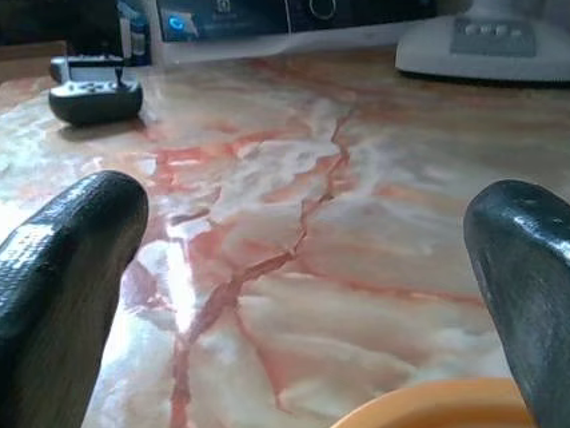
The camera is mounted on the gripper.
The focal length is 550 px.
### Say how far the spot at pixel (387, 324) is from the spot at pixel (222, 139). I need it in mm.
234

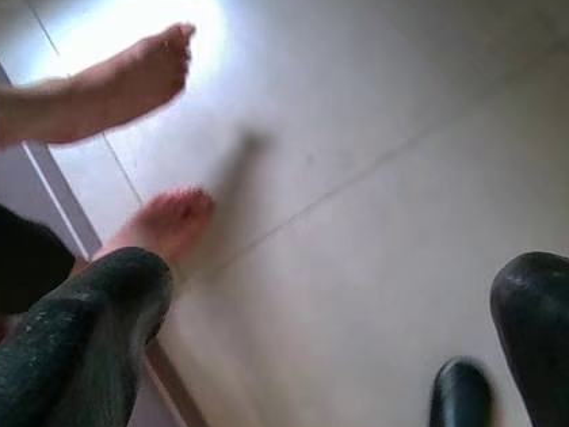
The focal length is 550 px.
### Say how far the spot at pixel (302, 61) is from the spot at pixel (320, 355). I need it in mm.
402

